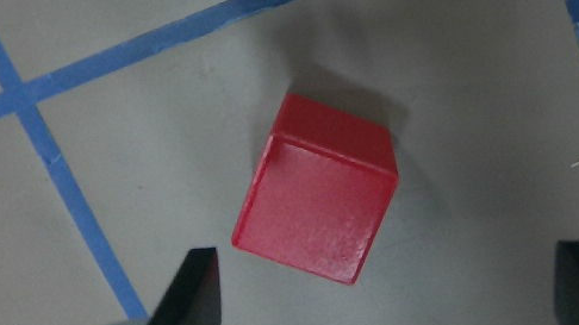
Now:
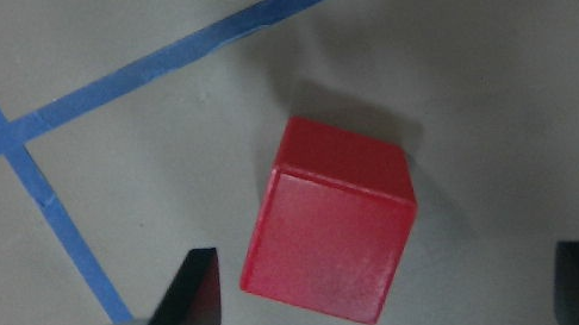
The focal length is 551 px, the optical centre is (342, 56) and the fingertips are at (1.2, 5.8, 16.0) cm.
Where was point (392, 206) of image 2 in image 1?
[376, 177]
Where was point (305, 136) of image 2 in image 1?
[300, 110]
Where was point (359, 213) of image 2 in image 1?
[346, 180]
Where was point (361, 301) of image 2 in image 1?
[342, 262]
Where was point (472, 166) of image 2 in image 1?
[452, 150]
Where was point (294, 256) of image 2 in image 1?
[283, 217]
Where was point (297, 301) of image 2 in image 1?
[283, 259]
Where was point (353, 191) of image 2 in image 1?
[342, 160]
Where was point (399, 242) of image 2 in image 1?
[380, 209]
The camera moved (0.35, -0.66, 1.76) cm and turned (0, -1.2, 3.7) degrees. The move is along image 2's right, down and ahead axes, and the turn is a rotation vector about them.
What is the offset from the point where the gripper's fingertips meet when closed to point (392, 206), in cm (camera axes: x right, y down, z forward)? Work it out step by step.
Match in image 1: (376, 177)
Lens distortion: small
Without the rotation = (376, 177) rotated by (0, 1.2, -3.7) degrees = (395, 174)
Parallax in y = 174 - 206 = -32 px
Pixels from centre = 174 - 56 = 118 px
Depth = (focal length * move down - pixels from centre * move ahead) / parallax = (551 * (-0.66) - 118 * 1.76) / (-32) = (-363.66 - 207.68) / (-32) = -571.34 / (-32) = 17.9 cm
Right of the camera = (x - centre x) * depth / focal length = (392 - 342) * 17.9 / 551 = 1.6 cm
Down from the camera = (y - centre y) * depth / focal length = (206 - 56) * 17.9 / 551 = 4.9 cm
From the fingertips = (right, down, depth) - fingertips = (1.6, 4.9, 17.9) - (1.2, 5.8, 16.0) = (0.4, -0.9, 1.9) cm
Would closing now pinch that exact spot? no
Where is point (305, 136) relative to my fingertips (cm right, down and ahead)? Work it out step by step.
Match in image 1: (300, 110)
Lens distortion: small
Without the rotation = (300, 110) rotated by (0, 1.2, -3.7) degrees = (315, 112)
Parallax in y = 112 - 136 = -24 px
Pixels from centre = 112 - 56 = 56 px
Depth = (focal length * move down - pixels from centre * move ahead) / parallax = (551 * (-0.66) - 56 * 1.76) / (-24) = (-363.66 - 98.56) / (-24) = -462.22 / (-24) = 19.3 cm
Right of the camera = (x - centre x) * depth / focal length = (305 - 342) * 19.3 / 551 = -1.3 cm
Down from the camera = (y - centre y) * depth / focal length = (136 - 56) * 19.3 / 551 = 2.8 cm
From the fingertips = (right, down, depth) - fingertips = (-1.3, 2.8, 19.3) - (1.2, 5.8, 16.0) = (-2.5, -3.0, 3.3) cm
Would closing now pinch that exact spot? no
